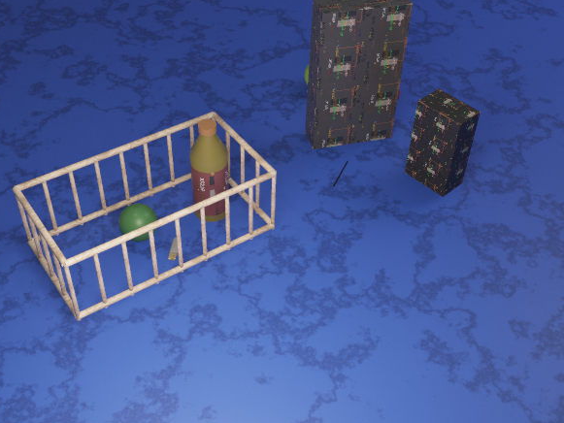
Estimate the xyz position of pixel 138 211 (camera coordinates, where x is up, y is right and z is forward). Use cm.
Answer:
(0.1, -24.2, 128.8)

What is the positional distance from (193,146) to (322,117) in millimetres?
306

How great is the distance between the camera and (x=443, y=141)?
4.474ft

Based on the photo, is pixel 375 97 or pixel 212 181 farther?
pixel 375 97

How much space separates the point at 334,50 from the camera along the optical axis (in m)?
1.376

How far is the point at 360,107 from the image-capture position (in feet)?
4.861

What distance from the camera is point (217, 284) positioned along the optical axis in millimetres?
1262

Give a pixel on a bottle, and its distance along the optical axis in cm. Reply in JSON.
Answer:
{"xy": [209, 170], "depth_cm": 128.4}

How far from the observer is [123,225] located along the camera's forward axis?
128.8 centimetres

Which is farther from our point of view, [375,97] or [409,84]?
[409,84]

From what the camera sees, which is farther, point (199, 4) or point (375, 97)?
point (199, 4)

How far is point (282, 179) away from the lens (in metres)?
1.456

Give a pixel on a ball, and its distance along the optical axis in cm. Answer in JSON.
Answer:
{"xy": [136, 219], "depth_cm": 128.2}

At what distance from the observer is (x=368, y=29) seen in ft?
4.473

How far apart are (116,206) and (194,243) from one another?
0.165m

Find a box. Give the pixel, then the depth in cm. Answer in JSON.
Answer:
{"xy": [355, 66], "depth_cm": 141.2}

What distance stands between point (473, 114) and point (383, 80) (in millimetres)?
199

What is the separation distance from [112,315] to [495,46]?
114.3 centimetres

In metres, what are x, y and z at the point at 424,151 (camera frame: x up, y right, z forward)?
(0.110, 0.264, 1.412)

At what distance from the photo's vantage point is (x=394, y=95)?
4.868ft
